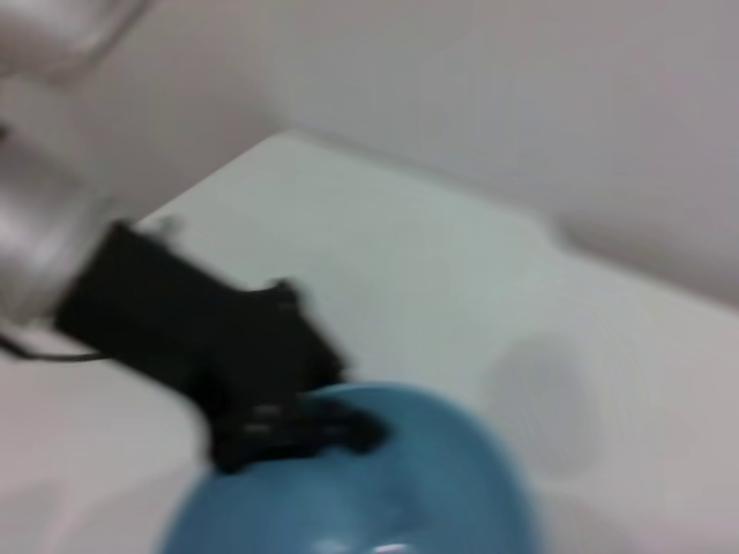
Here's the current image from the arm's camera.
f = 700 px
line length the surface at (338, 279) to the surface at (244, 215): 16.8 cm
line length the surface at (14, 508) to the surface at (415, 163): 41.7 cm
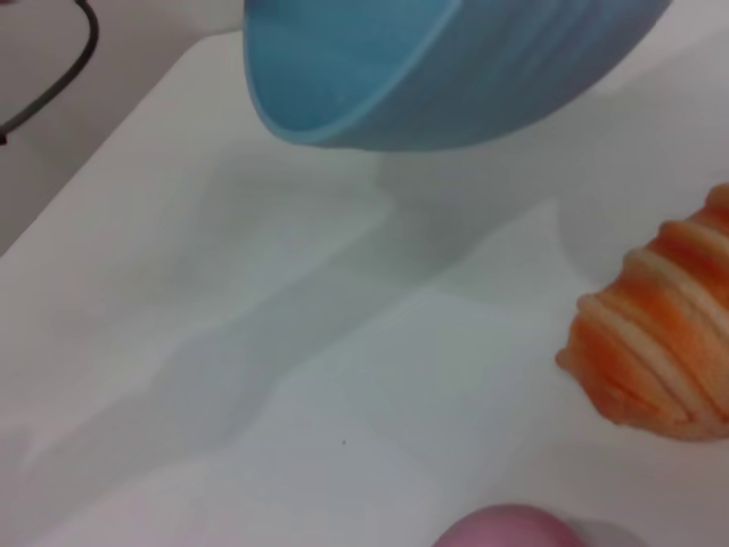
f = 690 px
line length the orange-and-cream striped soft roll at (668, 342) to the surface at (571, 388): 5.3 cm
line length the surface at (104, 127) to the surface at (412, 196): 61.8 cm
